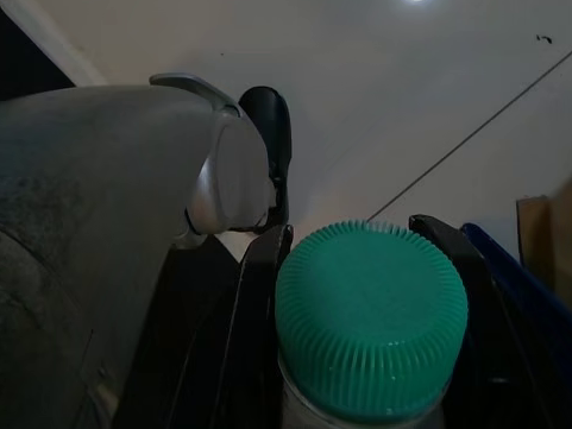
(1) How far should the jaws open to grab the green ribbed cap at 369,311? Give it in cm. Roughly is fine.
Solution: 3 cm
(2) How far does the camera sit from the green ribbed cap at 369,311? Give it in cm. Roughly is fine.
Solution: 7 cm
